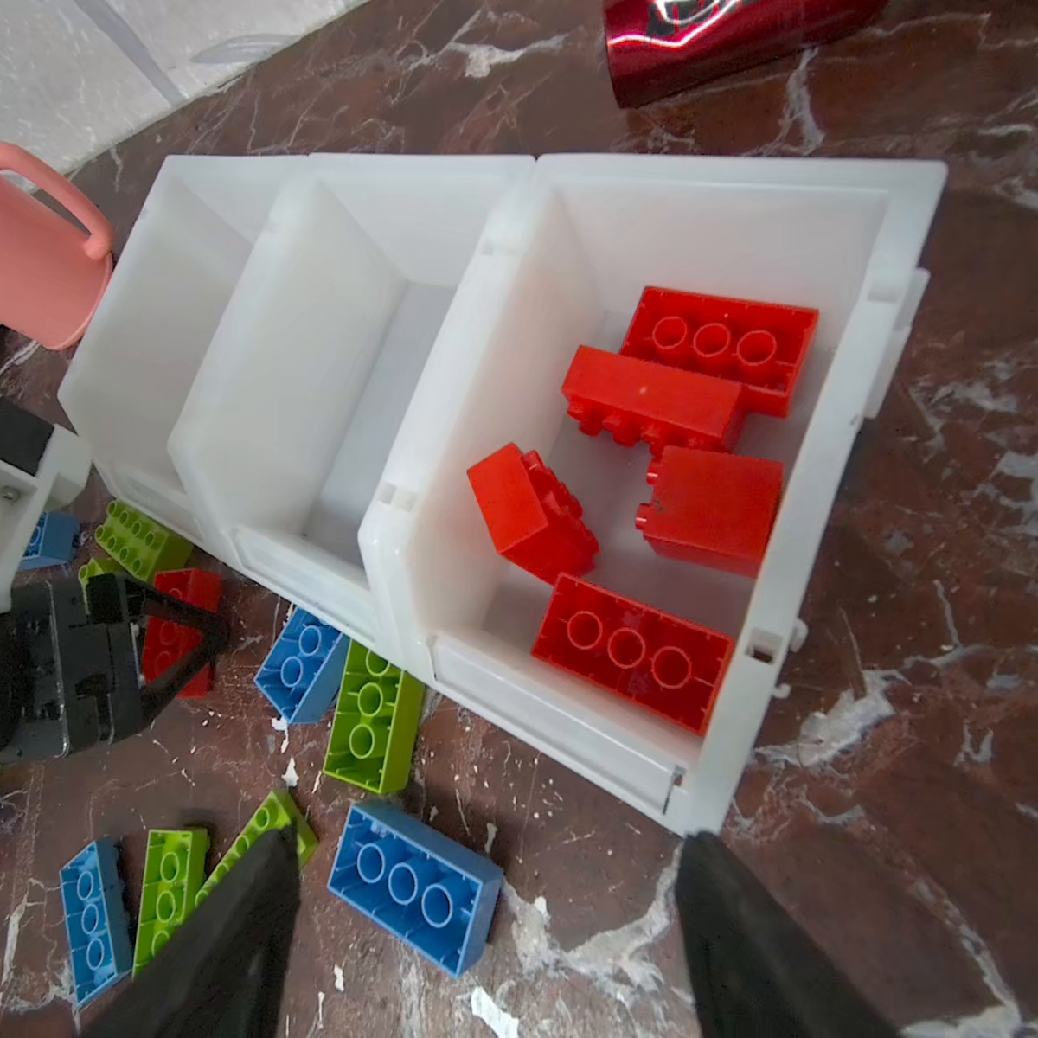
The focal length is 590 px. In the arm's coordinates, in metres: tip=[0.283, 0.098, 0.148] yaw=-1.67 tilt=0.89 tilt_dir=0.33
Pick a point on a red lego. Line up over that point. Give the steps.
Red lego: pixel (705, 521)
Spot straight below the gripper: (626, 794)
Gap right in the image ~ 0.033 m
Gap up in the image ~ 0.080 m
Image right, in the arm's axes = (cos(yaw), sin(yaw)) = (cos(-1.67), sin(-1.67)) = (-0.099, -0.995)
Image up, in the arm's axes = (-sin(yaw), cos(yaw)) = (0.995, -0.099)
Move = gap right * image right + gap up * image up = 0.033 * (-0.099, -0.995) + 0.080 * (0.995, -0.099) = (0.076, -0.041) m
Goal = tip + move = (0.283, 0.098) + (0.076, -0.041) = (0.359, 0.057) m
Distance to move = sqrt(0.076**2 + (-0.041)**2) = 0.086 m
Lined up to begin with (within 0.02 m)? 0.086 >= 0.02, so no
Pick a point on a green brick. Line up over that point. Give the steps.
Green brick: pixel (376, 711)
Spot straight below the gripper: (626, 794)
Gap right in the image ~ -0.106 m
Gap up in the image ~ 0.026 m
Image right, in the arm's axes = (cos(yaw), sin(yaw)) = (cos(-1.67), sin(-1.67)) = (-0.099, -0.995)
Image up, in the arm's axes = (-sin(yaw), cos(yaw)) = (0.995, -0.099)
Move = gap right * image right + gap up * image up = -0.106 * (-0.099, -0.995) + 0.026 * (0.995, -0.099) = (0.036, 0.103) m
Goal = tip + move = (0.283, 0.098) + (0.036, 0.103) = (0.319, 0.201) m
Distance to move = sqrt(0.036**2 + 0.103**2) = 0.109 m
Lined up to begin with (within 0.02 m)? 0.109 >= 0.02, so no
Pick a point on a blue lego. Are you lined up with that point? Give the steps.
Blue lego: pixel (423, 884)
Spot straight below the gripper: (626, 794)
Gap right in the image ~ -0.082 m
Gap up in the image ~ -0.033 m
Image right, in the arm's axes = (cos(yaw), sin(yaw)) = (cos(-1.67), sin(-1.67)) = (-0.099, -0.995)
Image up, in the arm's axes = (-sin(yaw), cos(yaw)) = (0.995, -0.099)
Move = gap right * image right + gap up * image up = -0.082 * (-0.099, -0.995) + (-0.033) * (0.995, -0.099) = (-0.025, 0.085) m
Goal = tip + move = (0.283, 0.098) + (-0.025, 0.085) = (0.258, 0.183) m
Distance to move = sqrt((-0.025)**2 + 0.085**2) = 0.089 m
Lined up (within 0.02 m)? 0.089 >= 0.02, so no
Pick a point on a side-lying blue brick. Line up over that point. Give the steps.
Side-lying blue brick: pixel (93, 892)
Spot straight below the gripper: (626, 794)
Gap right in the image ~ -0.292 m
Gap up in the image ~ -0.057 m
Image right, in the arm's axes = (cos(yaw), sin(yaw)) = (cos(-1.67), sin(-1.67)) = (-0.099, -0.995)
Image up, in the arm's axes = (-sin(yaw), cos(yaw)) = (0.995, -0.099)
Move = gap right * image right + gap up * image up = -0.292 * (-0.099, -0.995) + (-0.057) * (0.995, -0.099) = (-0.028, 0.296) m
Goal = tip + move = (0.283, 0.098) + (-0.028, 0.296) = (0.255, 0.394) m
Distance to move = sqrt((-0.028)**2 + 0.296**2) = 0.297 m
Lined up to begin with (within 0.02 m)? 0.297 >= 0.02, so no
